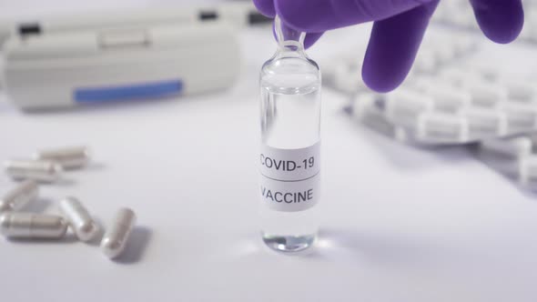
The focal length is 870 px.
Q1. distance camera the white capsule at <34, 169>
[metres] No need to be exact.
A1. approx. 0.29 m

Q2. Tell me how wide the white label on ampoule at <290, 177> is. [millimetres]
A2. approx. 17 mm

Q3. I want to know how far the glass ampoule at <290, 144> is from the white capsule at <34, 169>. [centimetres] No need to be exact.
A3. approx. 9 cm

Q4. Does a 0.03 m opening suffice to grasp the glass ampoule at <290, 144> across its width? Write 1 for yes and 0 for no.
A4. 1

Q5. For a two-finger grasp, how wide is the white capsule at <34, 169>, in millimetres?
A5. approx. 6 mm

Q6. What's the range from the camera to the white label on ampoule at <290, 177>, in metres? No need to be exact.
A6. approx. 0.24 m

